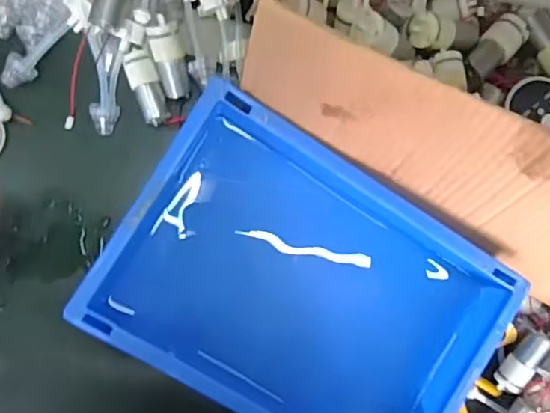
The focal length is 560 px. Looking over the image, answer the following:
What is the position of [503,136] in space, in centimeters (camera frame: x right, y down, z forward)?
(15.0, -4.6, 36.4)

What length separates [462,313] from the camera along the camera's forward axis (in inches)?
19.30

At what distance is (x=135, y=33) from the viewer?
0.470m

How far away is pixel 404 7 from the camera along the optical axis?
43.9 centimetres

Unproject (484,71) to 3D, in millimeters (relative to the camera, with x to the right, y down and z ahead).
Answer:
(172, -110, 459)

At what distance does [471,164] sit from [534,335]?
0.206 metres

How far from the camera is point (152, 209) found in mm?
433

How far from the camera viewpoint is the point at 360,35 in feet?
1.393

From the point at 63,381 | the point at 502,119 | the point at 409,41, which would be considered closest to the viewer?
the point at 502,119

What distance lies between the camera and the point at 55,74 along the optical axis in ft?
1.589

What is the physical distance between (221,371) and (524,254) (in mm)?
276

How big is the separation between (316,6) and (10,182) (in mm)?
300

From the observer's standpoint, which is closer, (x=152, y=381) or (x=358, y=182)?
(x=358, y=182)

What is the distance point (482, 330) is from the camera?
47.3 cm

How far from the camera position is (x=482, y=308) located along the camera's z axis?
1.579ft

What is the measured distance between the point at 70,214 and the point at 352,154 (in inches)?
10.10

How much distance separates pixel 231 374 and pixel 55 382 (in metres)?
0.171

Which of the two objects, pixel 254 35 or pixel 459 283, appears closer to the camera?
pixel 254 35

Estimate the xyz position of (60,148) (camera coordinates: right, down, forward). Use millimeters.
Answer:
(-187, -50, 494)

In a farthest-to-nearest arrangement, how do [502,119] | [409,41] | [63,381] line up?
[63,381], [409,41], [502,119]

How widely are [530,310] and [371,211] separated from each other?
19.1 cm

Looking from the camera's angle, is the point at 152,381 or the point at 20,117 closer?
the point at 20,117

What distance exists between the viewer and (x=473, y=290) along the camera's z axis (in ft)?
1.596
